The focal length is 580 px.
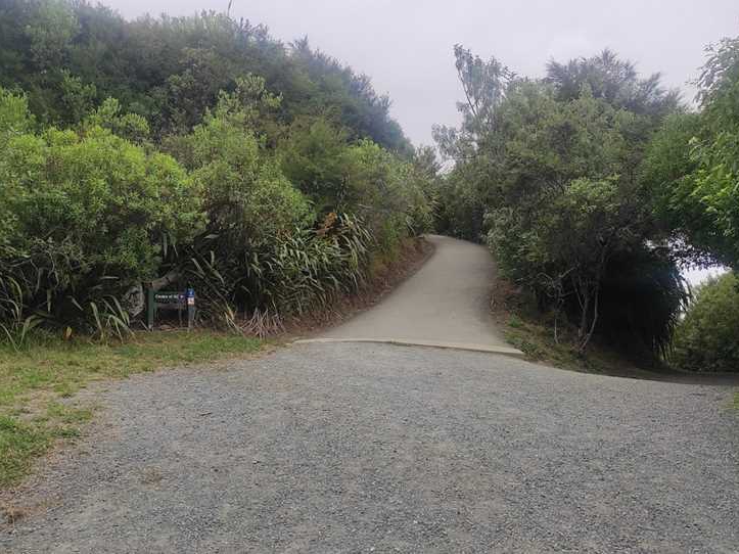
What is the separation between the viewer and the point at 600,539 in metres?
3.14

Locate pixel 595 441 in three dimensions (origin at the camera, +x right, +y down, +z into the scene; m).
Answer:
(1.86, 1.35, 4.81)

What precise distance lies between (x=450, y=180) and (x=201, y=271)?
14.5 meters

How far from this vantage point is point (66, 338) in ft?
25.3

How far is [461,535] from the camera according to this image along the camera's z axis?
315cm

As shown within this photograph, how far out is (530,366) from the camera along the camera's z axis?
30.2ft

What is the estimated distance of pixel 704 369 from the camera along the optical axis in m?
26.4

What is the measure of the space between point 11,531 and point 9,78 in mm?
23640

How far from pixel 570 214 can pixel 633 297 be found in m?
6.39

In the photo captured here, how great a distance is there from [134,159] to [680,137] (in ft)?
30.2

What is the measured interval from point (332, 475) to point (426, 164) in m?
23.1

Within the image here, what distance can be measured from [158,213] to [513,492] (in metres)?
6.55

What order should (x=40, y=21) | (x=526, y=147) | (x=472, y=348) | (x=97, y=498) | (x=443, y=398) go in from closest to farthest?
1. (x=97, y=498)
2. (x=443, y=398)
3. (x=472, y=348)
4. (x=526, y=147)
5. (x=40, y=21)

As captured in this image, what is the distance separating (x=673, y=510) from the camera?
3.51 meters

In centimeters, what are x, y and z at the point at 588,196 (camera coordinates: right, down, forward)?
(404, -148, 1080)

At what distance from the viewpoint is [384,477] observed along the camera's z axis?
386cm

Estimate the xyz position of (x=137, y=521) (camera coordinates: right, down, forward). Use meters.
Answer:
(-1.30, 1.37, 3.23)

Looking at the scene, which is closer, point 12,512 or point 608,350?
point 12,512

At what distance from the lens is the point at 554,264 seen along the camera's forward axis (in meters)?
13.7

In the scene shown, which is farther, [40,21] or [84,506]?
[40,21]

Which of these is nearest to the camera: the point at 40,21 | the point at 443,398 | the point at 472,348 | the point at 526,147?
the point at 443,398

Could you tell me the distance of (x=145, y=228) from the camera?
838cm
